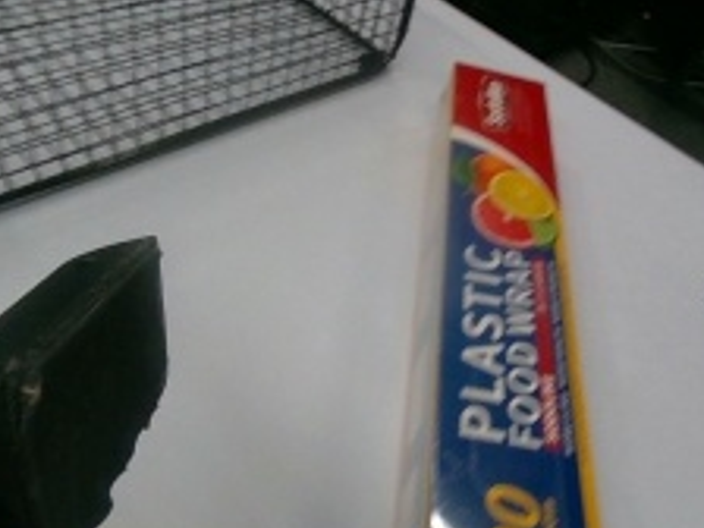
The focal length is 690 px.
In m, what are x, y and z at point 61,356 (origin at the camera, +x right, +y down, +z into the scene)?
(-0.027, 0.009, 0.064)

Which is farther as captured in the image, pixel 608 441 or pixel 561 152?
pixel 561 152

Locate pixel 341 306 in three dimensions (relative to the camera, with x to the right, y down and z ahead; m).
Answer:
(-0.005, 0.019, 0.307)

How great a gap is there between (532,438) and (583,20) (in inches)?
71.82

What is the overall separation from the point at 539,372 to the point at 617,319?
0.391ft

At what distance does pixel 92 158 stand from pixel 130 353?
28.8 cm

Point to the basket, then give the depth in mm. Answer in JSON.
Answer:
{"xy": [20, 58], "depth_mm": 383}

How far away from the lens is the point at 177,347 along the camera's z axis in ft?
0.911

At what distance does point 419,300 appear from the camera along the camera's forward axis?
31.1 cm

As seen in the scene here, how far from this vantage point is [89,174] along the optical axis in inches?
13.04

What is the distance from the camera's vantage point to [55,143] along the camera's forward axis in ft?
1.123

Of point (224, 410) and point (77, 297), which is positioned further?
point (224, 410)

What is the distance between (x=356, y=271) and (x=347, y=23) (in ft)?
0.741

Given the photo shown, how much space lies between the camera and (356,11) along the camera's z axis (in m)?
0.484

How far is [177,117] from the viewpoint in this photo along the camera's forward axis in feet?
1.216

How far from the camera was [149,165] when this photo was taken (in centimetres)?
34.7

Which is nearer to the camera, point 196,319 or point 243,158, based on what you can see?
point 196,319

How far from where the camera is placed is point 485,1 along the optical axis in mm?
1651

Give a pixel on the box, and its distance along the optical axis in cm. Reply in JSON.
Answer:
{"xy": [510, 388], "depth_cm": 22.6}
